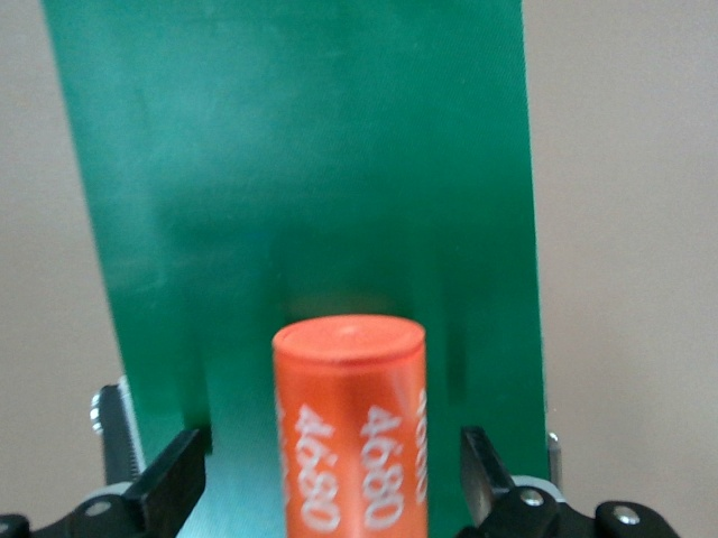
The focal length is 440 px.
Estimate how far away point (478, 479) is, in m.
0.125
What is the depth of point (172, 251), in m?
0.142
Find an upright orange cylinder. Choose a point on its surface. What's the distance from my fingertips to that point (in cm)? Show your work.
Where the fingertips would meet: pixel (335, 438), depth ≈ 16.4 cm
Upright orange cylinder: pixel (350, 421), depth ≈ 11.8 cm
Forward = object depth − fingertip depth = 11.8 − 16.4 = -4.6 cm
Right of the fingertips ≈ 0.7 cm
Down from the fingertips ≈ -2.2 cm
Straight-line distance = √(forward² + right² + down²) = √((-4.6)² + 0.7² + (-2.2)²) = 5.1 cm
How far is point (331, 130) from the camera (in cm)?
14.3
